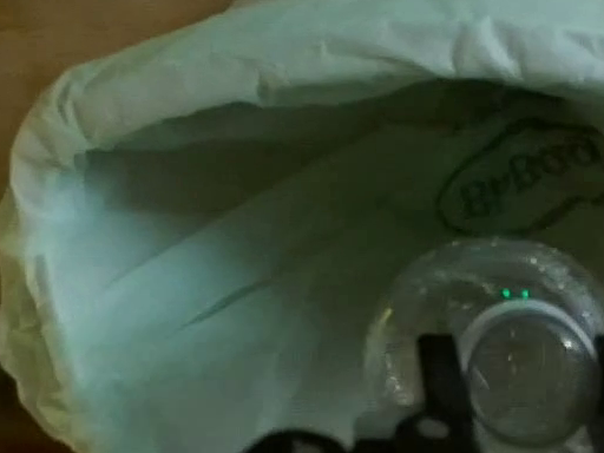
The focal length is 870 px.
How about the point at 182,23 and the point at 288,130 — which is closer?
the point at 288,130

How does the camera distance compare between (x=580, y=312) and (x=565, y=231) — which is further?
(x=565, y=231)

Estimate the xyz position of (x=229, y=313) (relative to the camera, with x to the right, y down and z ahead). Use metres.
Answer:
(-0.027, 0.033, 0.327)

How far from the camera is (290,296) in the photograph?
35.2 cm

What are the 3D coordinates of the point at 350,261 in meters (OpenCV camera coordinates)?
(0.021, 0.015, 0.373)

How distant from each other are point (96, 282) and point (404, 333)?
137mm

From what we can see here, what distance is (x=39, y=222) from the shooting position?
258 millimetres

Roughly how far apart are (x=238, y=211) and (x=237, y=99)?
102 mm

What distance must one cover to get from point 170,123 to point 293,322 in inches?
4.90

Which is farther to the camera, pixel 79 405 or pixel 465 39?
pixel 79 405

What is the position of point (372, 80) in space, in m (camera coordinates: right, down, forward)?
(0.019, -0.038, 0.229)

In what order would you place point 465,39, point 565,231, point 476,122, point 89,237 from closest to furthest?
point 465,39 → point 89,237 → point 565,231 → point 476,122

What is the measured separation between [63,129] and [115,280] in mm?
60

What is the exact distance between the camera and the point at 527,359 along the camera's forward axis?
0.165 m

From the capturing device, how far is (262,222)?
1.122ft

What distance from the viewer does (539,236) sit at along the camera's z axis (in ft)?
1.192

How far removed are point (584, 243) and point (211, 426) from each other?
0.167m

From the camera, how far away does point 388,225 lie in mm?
391

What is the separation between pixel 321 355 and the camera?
1.158 feet

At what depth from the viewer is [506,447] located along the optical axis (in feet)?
0.541

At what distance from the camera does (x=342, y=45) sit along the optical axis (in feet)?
0.744

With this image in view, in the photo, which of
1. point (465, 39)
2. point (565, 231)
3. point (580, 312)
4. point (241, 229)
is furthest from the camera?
point (565, 231)

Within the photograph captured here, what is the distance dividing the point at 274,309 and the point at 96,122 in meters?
0.125
